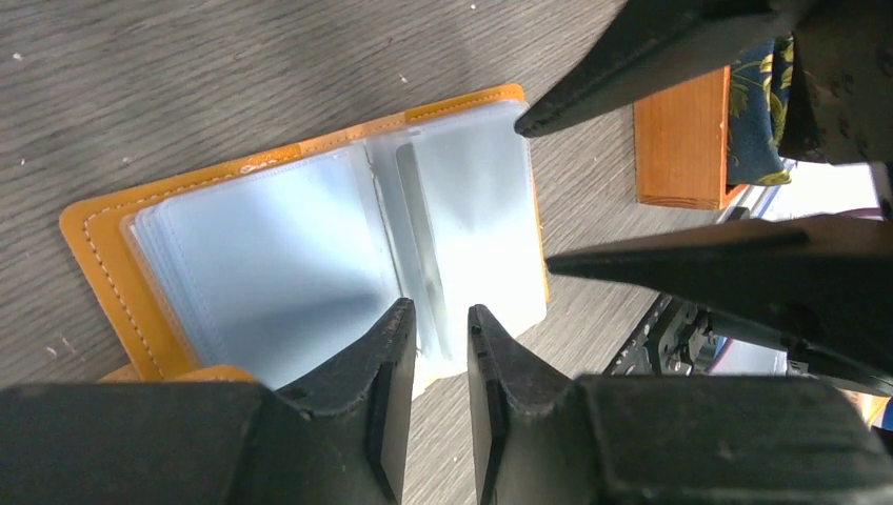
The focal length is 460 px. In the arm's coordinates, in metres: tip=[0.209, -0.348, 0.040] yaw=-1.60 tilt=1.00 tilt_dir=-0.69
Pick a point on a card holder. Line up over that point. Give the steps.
Card holder: at (271, 257)
Spot straight below the gripper: (392, 297)
Error right in the picture ≈ -0.048 m
Error up in the picture ≈ 0.021 m
Picture right, in the arm's axes = (cos(yaw), sin(yaw)) = (cos(-1.60), sin(-1.60)) = (-0.029, -1.000)
Picture up, in the arm's axes = (-sin(yaw), cos(yaw)) = (1.000, -0.029)
Move = error right × picture right + error up × picture up = -0.048 × (-0.029, -1.000) + 0.021 × (1.000, -0.029) = (0.022, 0.047) m
Goal = tip + move = (0.209, -0.348) + (0.022, 0.047) = (0.231, -0.301) m
Distance to move = √(0.022² + 0.047²) = 0.052 m
Lined up already (within 0.02 m)? 0.052 ≥ 0.02, so no
